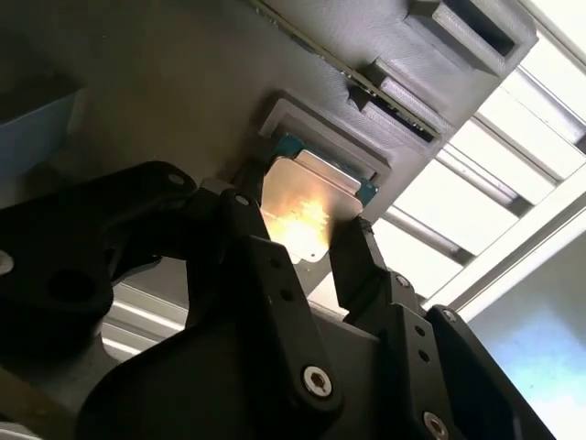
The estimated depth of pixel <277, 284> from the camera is 8.0 cm.
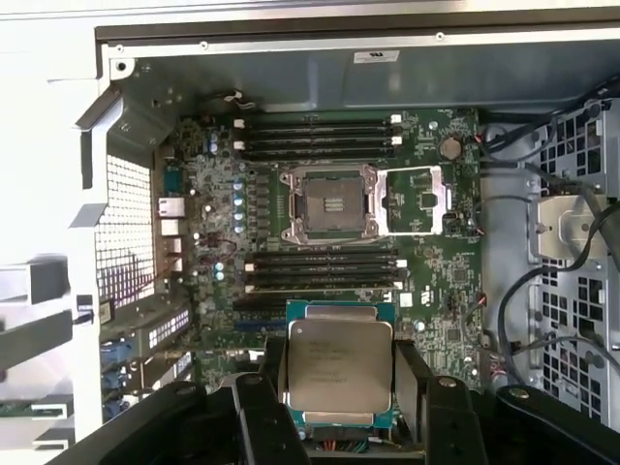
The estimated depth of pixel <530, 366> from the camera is 38.8 cm.
